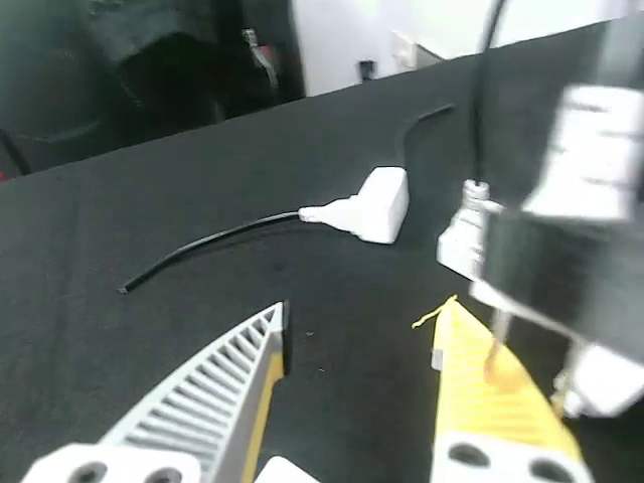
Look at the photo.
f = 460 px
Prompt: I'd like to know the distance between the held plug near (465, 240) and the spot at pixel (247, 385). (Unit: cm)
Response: 18.7

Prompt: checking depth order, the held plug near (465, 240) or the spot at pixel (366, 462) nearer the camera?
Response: spot at pixel (366, 462)

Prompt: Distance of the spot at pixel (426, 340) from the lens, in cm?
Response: 23.7

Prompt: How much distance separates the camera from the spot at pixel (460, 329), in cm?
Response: 11.0

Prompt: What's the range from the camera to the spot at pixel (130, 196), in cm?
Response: 36.5

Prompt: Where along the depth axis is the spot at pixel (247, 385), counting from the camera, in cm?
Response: 9.4

